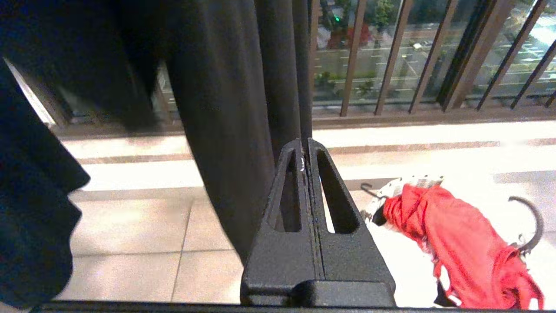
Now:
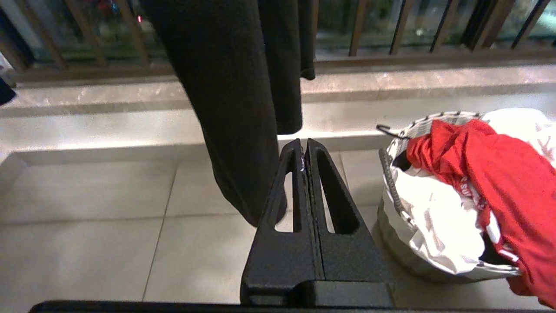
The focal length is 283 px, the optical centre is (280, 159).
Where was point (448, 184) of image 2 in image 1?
[413, 240]
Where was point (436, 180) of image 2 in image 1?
[404, 236]
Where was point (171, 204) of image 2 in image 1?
[187, 239]
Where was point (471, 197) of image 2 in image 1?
[429, 253]
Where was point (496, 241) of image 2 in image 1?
[446, 289]
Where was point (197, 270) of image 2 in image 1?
[211, 300]
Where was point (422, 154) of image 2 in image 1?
[394, 214]
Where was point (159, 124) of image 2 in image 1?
[177, 169]
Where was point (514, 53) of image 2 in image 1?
[480, 113]
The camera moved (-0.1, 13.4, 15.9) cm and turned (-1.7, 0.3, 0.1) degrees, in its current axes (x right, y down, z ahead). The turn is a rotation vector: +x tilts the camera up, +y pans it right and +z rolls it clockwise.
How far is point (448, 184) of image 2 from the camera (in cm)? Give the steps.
In image 1: (413, 240)
Lens distortion: small
Corrected for the turn = (413, 240) rotated by (1.7, -0.3, -0.1) degrees = (410, 231)
Shift in y = 231 - 184 = 47 px
Pixels from centre = 231 - 159 = 72 px
Depth = (focal length × move down - pixels from centre × move ahead) / shift = (283 × 13.4 - 72 × 15.9) / 47 = (3792.2 - 1144.8) / 47 = 2647.4 / 47 = 56.3 cm
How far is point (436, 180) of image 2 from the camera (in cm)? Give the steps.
In image 1: (404, 236)
Lens distortion: small
Corrected for the turn = (404, 236) rotated by (1.7, -0.3, -0.1) degrees = (401, 227)
Shift in y = 227 - 180 = 47 px
Pixels from centre = 227 - 159 = 68 px
Depth = (focal length × move down - pixels from centre × move ahead) / shift = (283 × 13.4 - 68 × 15.9) / 47 = (3792.2 - 1081.2) / 47 = 2711 / 47 = 57.7 cm
